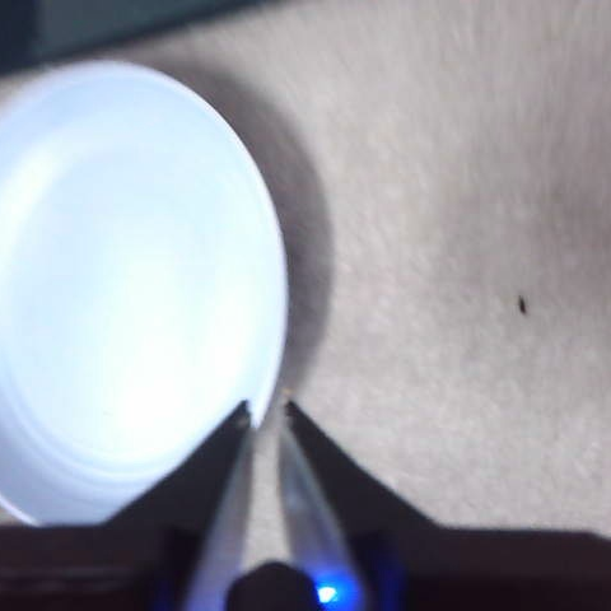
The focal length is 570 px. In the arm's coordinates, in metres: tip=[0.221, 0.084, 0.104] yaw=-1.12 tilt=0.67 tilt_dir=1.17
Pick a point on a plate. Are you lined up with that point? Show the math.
Plate: at (105, 273)
Where the gripper would land, going straight down: (390, 414)
Gap right in the image ≈ -0.130 m
Gap up in the image ≈ 0.058 m
Image right, in the arm's axes = (cos(yaw), sin(yaw)) = (cos(-1.12), sin(-1.12)) = (0.436, -0.900)
Image up, in the arm's axes = (-sin(yaw), cos(yaw)) = (0.900, 0.436)
Move = gap right · image right + gap up · image up = -0.130 · (0.436, -0.900) + 0.058 · (0.900, 0.436) = (-0.004, 0.142) m
Goal = tip + move = (0.221, 0.084) + (-0.004, 0.142) = (0.217, 0.226) m
Length of the move = √((-0.004)² + 0.142²) = 0.142 m
Lined up (within 0.02 m)? 0.142 ≥ 0.02, so no
